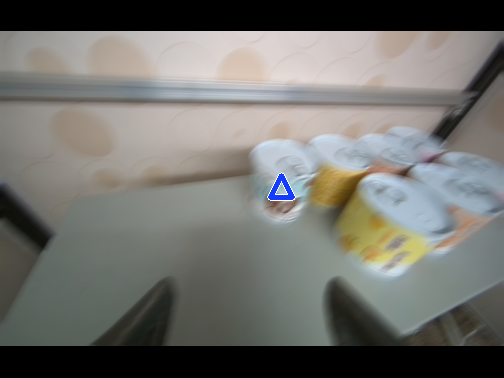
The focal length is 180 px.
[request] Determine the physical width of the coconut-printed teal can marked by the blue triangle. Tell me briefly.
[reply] About 6.0 centimeters across.
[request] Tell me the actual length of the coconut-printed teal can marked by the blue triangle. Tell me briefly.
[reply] 9.5 centimeters end to end.
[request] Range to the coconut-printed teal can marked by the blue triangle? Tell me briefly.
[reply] 17.3 centimeters or so.
